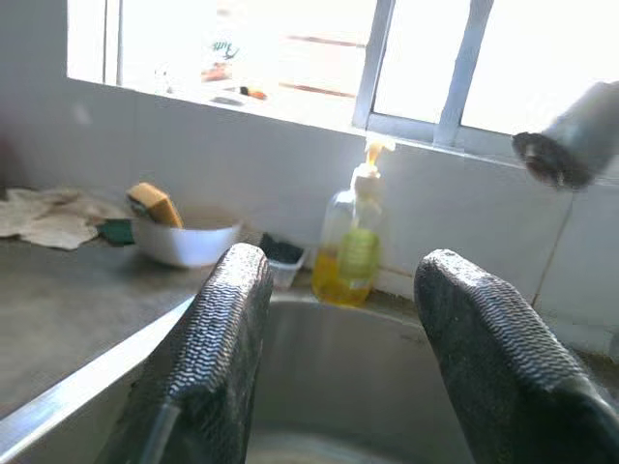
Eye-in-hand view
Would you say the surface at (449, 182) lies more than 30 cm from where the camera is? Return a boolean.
true

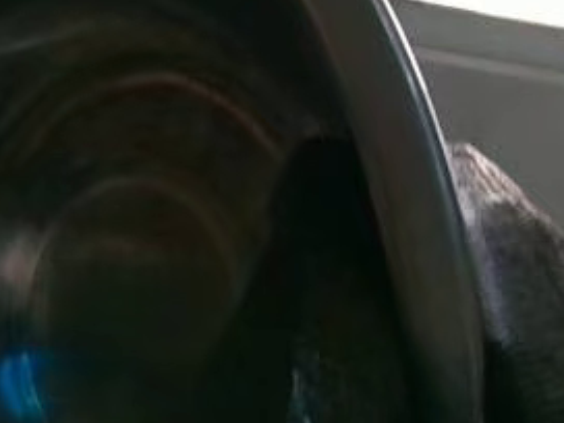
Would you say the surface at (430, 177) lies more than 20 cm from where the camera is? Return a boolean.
false

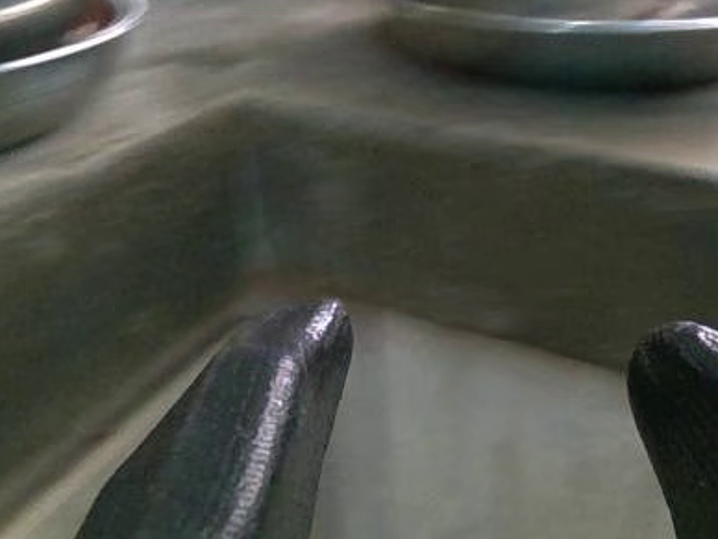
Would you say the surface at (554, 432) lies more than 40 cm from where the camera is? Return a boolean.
false

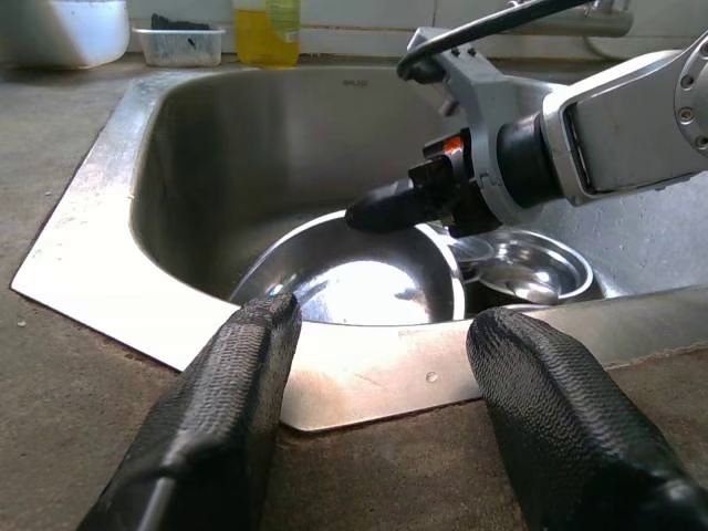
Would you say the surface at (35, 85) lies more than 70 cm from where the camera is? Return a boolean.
false

